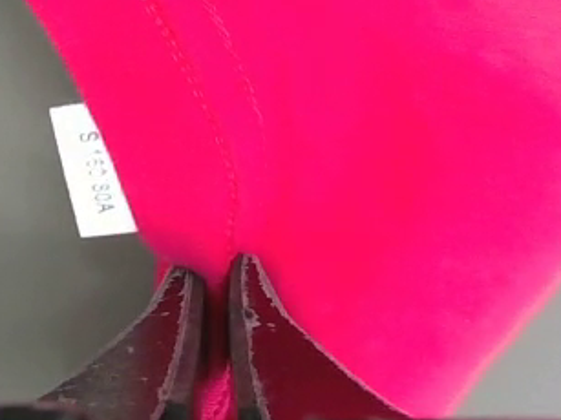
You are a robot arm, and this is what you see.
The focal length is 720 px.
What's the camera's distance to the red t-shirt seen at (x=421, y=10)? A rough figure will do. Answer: 166 mm
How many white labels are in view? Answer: There is one white label.
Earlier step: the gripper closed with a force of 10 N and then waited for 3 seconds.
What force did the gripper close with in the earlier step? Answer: The gripper closed with a force of 10 N.
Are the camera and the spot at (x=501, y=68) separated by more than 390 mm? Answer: No
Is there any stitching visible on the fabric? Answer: Yes, lines of stitching run along the fabric.
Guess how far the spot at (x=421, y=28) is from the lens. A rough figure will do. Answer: 168 mm
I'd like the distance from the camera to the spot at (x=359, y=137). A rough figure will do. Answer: 167 mm
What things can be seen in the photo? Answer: A bright pinkish-red piece of fabric, a white label with printed text, two dark red gripper fingers and a grey surface are in view.
